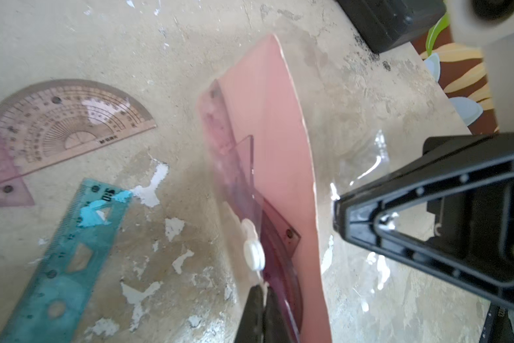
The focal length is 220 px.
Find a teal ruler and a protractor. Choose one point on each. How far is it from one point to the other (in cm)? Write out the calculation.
Teal ruler: at (36, 334), depth ≈ 11.7 cm
Protractor: at (61, 118), depth ≈ 15.2 cm
Difference across the image ≈ 11.8 cm
Depth difference = 15.2 − 11.7 = 3.5 cm
Total distance = √(difference across the image² + depth difference²) = √(11.8² + 3.5²) = 12.3 cm
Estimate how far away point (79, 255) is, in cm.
13.4
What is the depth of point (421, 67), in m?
0.428
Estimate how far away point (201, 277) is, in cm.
15.7
